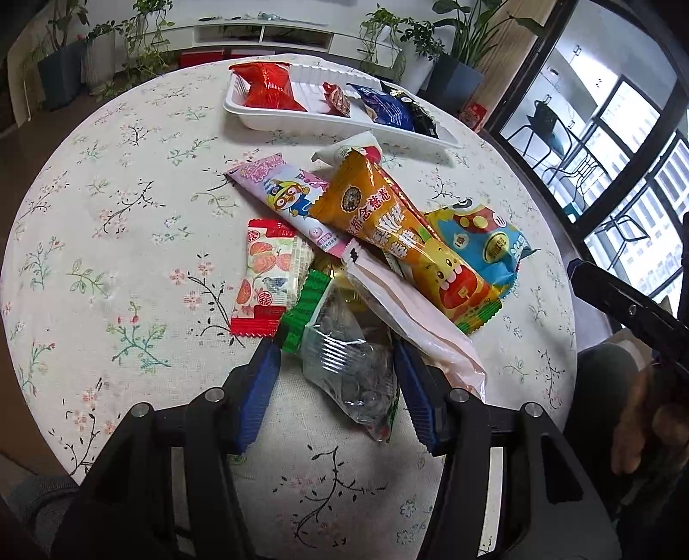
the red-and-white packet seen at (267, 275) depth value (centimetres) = 13.6
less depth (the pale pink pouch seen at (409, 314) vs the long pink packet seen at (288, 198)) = pale pink pouch
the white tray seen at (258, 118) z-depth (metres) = 0.204
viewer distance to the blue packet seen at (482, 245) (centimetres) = 15.5
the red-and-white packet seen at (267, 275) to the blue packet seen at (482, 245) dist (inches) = 5.3
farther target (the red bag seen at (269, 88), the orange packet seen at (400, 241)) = red bag
